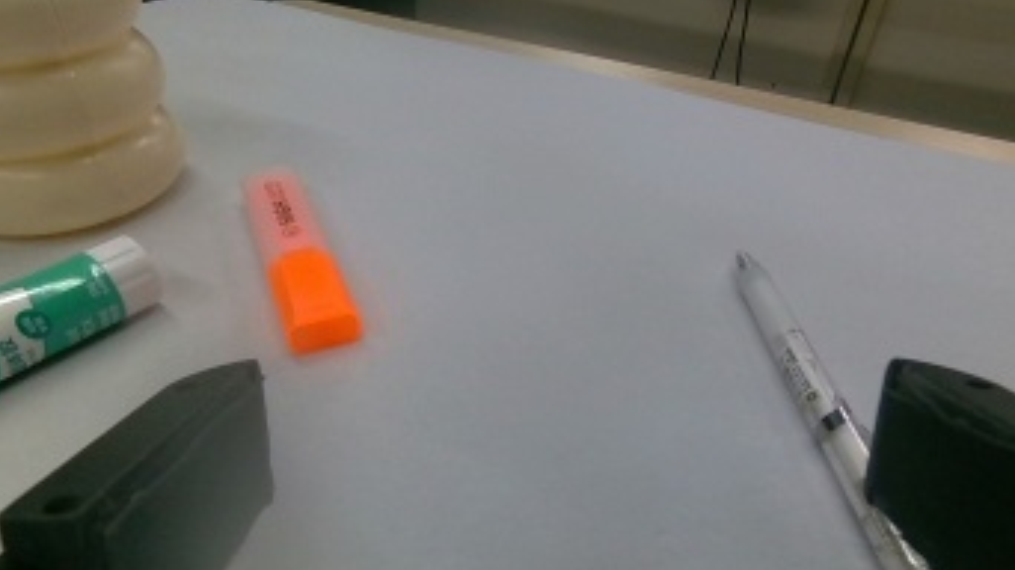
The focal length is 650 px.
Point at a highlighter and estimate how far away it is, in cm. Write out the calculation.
Pixel: (319, 319)
Endpoints: (267, 270), (329, 249)
Apparent size = √((329 − 267)² + (270 − 249)²) = 65 px
Actual size ≈ 2.2 cm
Depth = focal length × actual size / apparent size = 650 × 2.2 / 65 = 22.0 cm
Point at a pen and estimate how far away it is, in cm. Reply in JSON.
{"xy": [841, 434], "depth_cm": 17.6}
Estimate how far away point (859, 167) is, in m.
0.325
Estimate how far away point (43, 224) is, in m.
0.250
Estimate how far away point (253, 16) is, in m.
0.526
